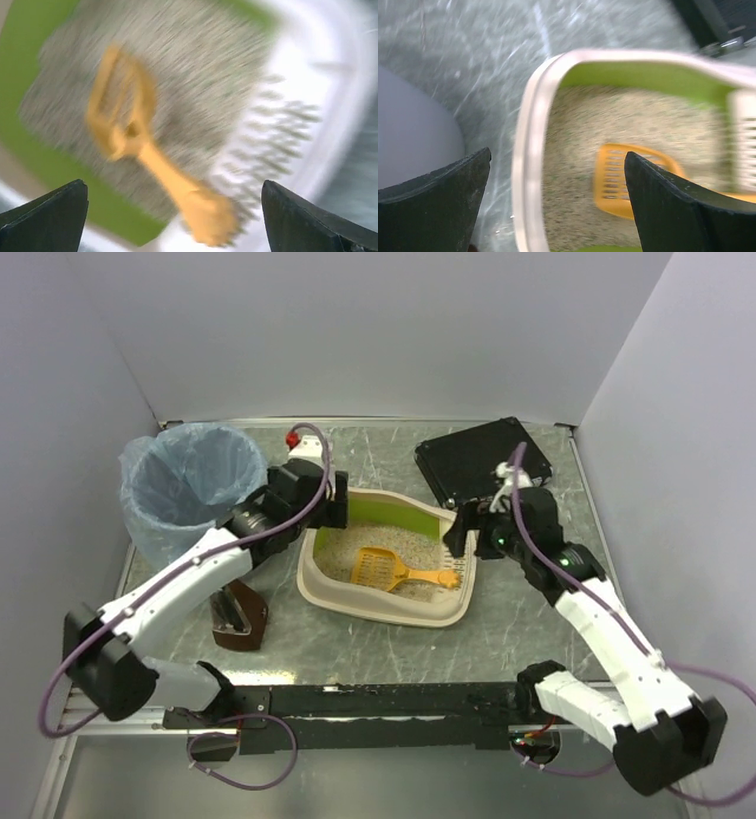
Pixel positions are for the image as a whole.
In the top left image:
### How far away from the fingertips is the scoop handle near (x=202, y=208) (inches)? A rough figure will do.
3 inches

